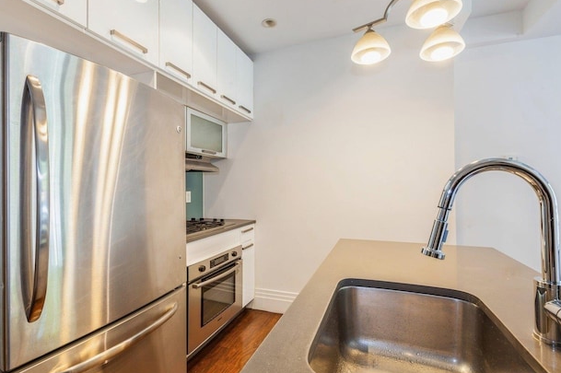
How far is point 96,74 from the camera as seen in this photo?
1.01 meters

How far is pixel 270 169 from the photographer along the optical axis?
106 inches

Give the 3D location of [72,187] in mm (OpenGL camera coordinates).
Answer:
(-716, -4, -924)

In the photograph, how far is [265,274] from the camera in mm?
2710

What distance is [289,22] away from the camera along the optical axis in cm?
226

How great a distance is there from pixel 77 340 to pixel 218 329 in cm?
128

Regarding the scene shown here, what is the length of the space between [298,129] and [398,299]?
1.96 meters

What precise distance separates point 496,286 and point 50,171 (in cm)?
148

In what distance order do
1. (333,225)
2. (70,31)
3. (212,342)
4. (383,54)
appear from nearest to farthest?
(70,31) → (383,54) → (212,342) → (333,225)

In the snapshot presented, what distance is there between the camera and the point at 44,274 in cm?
82

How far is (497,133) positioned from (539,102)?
36cm

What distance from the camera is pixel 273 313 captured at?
2638 millimetres

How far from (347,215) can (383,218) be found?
30 cm

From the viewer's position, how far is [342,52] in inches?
98.2

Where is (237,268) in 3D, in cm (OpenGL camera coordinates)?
(-38, -72, -235)

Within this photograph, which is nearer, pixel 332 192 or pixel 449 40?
pixel 449 40

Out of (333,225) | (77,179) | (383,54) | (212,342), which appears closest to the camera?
(77,179)

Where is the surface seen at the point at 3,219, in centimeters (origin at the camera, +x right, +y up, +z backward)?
(-80, -10, -77)

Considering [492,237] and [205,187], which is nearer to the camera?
[492,237]

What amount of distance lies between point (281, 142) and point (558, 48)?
233cm

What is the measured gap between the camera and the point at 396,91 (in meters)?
2.34

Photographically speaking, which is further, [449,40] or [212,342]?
[212,342]

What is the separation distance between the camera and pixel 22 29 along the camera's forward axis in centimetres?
118
